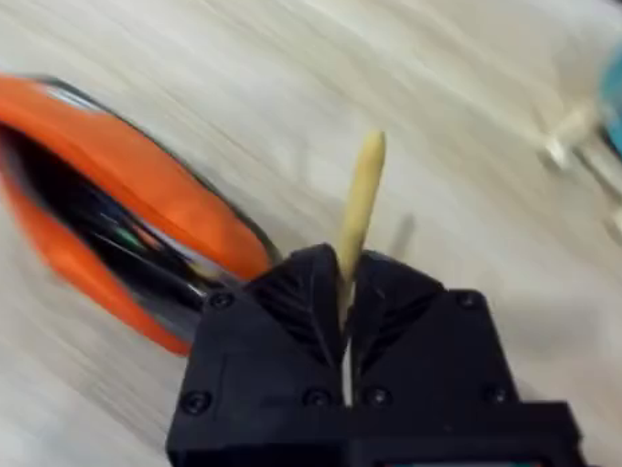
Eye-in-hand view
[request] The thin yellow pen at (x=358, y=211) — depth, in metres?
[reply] Roughly 0.191 m from the viewpoint.
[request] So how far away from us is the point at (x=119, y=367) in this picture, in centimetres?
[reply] It's 34.4 cm away.
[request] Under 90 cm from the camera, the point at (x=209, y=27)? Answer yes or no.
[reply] Yes
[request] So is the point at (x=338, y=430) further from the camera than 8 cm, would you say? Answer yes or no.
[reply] Yes
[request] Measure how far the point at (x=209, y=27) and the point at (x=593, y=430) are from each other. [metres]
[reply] 0.394 m or so.
